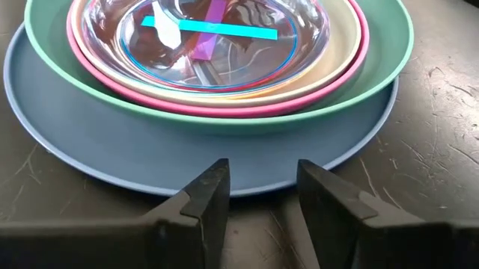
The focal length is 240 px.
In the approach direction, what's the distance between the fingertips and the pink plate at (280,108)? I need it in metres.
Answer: About 0.02 metres.
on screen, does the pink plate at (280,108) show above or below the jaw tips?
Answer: The pink plate at (280,108) appears above the jaw tips in the image.
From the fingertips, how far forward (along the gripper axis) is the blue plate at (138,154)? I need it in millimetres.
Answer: 25 millimetres.
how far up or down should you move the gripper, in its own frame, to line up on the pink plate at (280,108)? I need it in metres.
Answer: Go 0.03 metres up.
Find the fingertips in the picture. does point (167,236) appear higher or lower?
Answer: In the picture, point (167,236) appears lower than the fingertips.
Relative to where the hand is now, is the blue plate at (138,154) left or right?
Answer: Left, judging by the image.
